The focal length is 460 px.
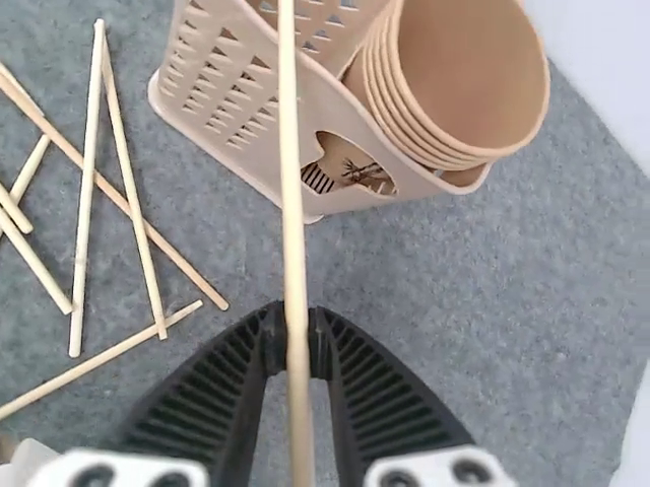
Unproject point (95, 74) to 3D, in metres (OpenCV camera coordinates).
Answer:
(-0.143, -0.101, 0.274)

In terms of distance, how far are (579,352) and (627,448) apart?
0.425 ft

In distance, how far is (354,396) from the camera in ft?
0.313

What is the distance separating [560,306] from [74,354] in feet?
1.347

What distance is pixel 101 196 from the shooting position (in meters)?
0.272

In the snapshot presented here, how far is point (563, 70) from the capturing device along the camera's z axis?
0.477m

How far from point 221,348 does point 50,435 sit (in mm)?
211

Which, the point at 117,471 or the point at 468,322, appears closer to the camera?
the point at 117,471

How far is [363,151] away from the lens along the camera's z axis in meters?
0.210

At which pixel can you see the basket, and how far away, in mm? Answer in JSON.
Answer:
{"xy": [218, 85], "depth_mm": 223}

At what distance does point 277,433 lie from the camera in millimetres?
312

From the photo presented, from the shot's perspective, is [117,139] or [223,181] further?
[223,181]

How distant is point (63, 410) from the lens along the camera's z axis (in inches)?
10.12

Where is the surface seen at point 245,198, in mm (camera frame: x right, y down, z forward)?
(-61, -31, 312)

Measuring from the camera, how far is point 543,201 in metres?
0.447

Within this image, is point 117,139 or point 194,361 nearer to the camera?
point 194,361

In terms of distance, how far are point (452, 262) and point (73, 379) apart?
0.287 m

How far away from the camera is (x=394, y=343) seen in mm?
359

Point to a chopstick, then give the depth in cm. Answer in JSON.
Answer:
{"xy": [291, 194], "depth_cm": 14.1}
